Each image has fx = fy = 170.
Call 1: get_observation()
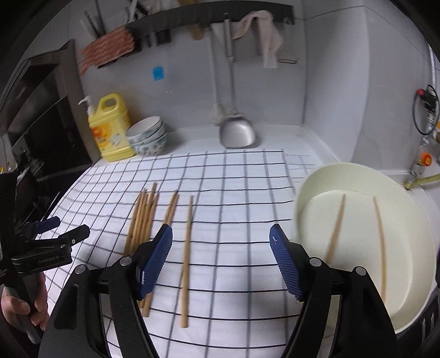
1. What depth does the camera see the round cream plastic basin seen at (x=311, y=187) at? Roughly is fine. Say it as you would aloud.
twenty-four centimetres
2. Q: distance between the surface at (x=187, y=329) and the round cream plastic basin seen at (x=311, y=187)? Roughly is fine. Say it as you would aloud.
twenty-seven centimetres
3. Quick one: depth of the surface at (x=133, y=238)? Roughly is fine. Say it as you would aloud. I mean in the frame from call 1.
twenty-six centimetres
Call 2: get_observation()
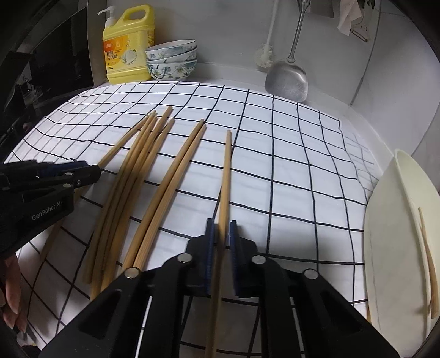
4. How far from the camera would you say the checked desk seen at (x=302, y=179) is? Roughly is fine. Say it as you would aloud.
seventeen centimetres
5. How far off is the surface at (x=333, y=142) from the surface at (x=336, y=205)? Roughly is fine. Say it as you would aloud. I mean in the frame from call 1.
eighteen centimetres
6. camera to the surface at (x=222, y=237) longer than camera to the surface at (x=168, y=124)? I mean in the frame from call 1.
no
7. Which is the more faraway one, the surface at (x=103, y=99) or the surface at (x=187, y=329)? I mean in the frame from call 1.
the surface at (x=103, y=99)
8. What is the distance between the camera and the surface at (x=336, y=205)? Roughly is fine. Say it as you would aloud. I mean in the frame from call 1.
twenty-five centimetres
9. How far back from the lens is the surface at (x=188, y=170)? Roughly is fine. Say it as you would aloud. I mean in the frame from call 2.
sixteen centimetres
